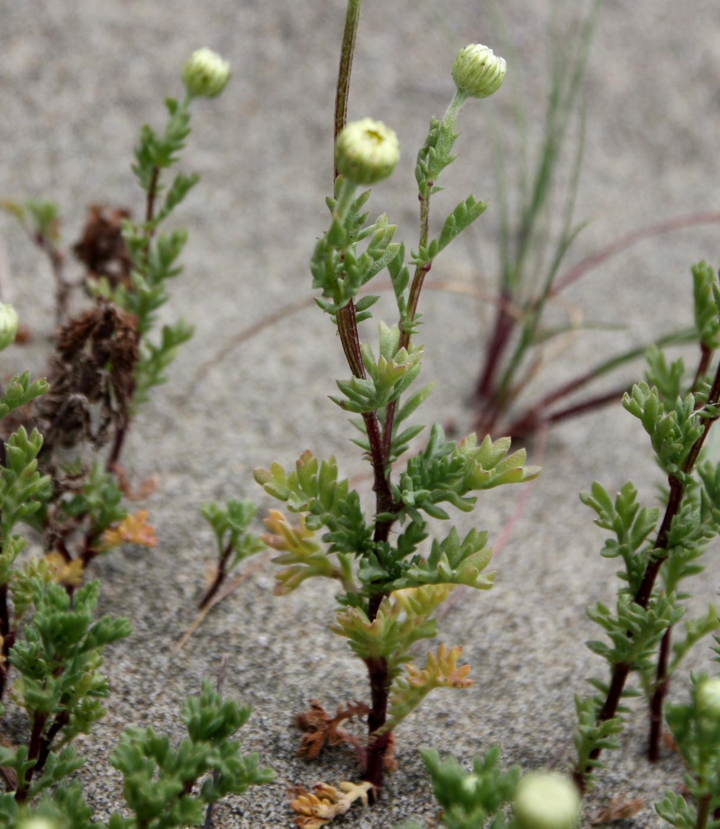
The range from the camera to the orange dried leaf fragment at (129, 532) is 273 mm.
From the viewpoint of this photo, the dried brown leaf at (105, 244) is 335 mm away.
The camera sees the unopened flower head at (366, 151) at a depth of 211 mm.
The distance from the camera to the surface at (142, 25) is 428 mm.
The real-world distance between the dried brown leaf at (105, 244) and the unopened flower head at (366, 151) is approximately 137 mm.
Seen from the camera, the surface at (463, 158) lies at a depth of 440 mm.
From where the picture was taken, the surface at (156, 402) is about 340 mm away.
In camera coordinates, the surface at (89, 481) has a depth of 277 mm.
